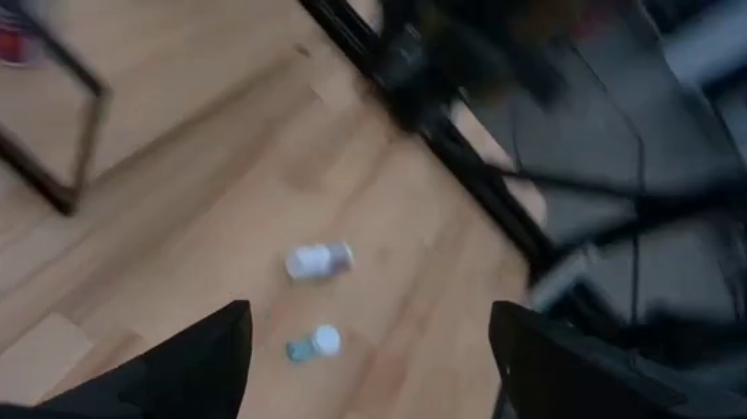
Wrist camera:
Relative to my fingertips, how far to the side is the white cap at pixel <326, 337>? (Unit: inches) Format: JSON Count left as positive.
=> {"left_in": 0.8}
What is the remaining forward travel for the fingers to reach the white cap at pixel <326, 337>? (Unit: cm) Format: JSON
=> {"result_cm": 25.6}
